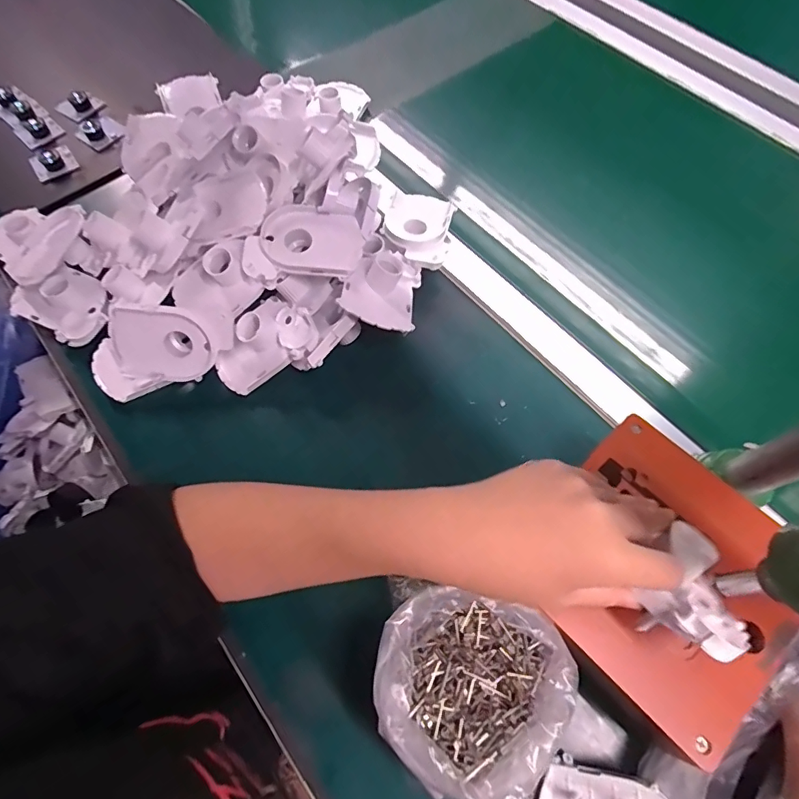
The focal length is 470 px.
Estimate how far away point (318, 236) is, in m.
0.417
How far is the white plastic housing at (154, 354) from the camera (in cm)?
42.4
